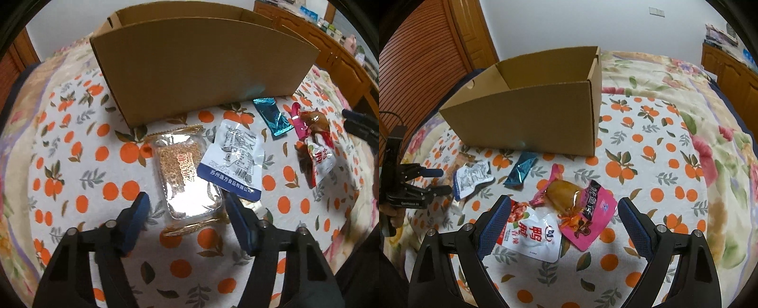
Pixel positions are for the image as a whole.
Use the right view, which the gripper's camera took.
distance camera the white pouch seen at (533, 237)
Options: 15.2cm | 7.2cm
15.2cm
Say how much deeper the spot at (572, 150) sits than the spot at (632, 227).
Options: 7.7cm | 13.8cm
13.8cm
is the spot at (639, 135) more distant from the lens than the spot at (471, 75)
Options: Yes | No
No
